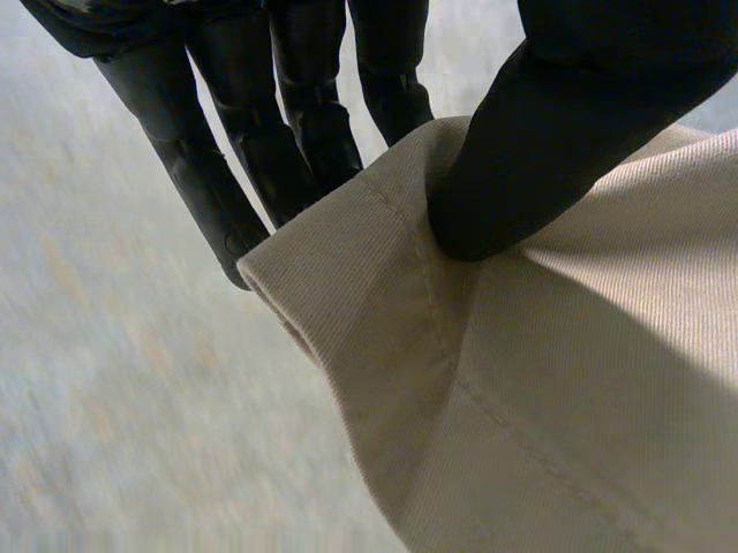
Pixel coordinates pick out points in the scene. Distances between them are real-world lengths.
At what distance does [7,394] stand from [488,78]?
2.685 feet

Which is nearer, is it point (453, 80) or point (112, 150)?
point (112, 150)

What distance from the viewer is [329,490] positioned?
0.596 m

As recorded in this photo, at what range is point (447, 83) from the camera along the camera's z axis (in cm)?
73.8

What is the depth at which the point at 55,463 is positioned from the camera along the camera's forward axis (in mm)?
533

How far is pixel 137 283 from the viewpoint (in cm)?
58.4

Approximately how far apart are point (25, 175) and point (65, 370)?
255mm

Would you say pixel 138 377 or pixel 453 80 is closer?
pixel 138 377

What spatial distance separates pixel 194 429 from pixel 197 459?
0.037m

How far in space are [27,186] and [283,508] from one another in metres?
0.528

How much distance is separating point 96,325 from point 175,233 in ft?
0.498

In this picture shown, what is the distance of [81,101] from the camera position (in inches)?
23.77

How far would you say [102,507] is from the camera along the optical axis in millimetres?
536

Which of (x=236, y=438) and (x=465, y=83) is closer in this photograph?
(x=236, y=438)

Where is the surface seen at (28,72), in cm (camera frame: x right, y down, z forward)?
(-45.3, -27.7, 59.5)

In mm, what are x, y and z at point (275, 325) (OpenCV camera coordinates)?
(-129, 61, 615)

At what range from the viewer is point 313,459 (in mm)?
598

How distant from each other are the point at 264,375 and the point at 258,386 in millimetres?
17

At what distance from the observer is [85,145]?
0.595m

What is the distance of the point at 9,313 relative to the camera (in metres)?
0.546

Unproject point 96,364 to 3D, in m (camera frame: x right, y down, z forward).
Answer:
(-0.341, 0.105, 0.559)
